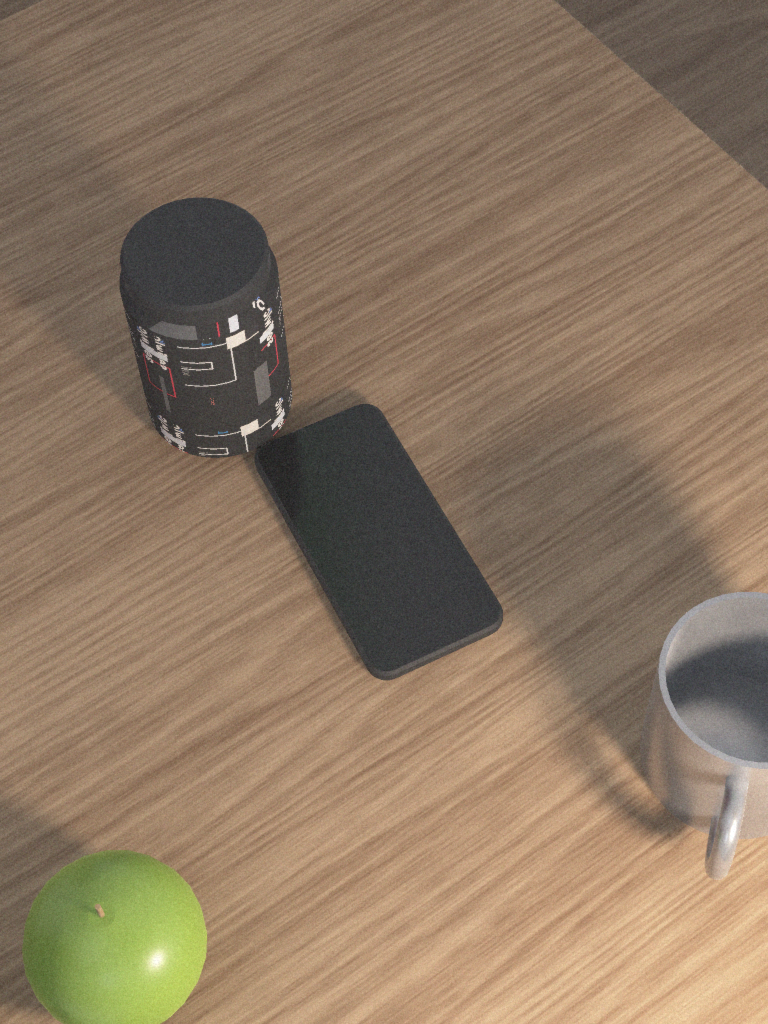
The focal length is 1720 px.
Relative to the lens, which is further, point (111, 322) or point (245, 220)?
point (111, 322)

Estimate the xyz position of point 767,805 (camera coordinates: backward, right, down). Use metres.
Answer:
(-0.779, 0.174, 0.133)

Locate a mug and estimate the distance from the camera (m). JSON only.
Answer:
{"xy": [722, 715], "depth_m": 0.843}

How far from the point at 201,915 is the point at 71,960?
63mm

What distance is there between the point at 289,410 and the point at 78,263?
0.17 m

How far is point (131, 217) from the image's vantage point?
3.378 ft

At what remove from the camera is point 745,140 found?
195.3 cm

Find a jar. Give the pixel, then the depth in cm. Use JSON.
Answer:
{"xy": [207, 326], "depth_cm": 84.0}

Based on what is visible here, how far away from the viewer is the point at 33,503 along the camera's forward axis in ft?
3.03

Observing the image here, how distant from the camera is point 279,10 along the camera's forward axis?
1122 millimetres

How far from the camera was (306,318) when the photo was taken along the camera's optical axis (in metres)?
0.99

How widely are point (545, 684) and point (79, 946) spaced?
0.878 feet

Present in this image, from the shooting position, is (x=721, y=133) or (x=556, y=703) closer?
(x=556, y=703)

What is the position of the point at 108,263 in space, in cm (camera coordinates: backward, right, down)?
(-101.1, -16.2, -14.6)

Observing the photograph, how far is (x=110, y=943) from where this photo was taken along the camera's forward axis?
2.361ft

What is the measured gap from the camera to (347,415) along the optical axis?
93.9 centimetres

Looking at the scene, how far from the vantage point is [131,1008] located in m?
0.72

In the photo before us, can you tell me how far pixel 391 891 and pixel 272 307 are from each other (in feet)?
0.95
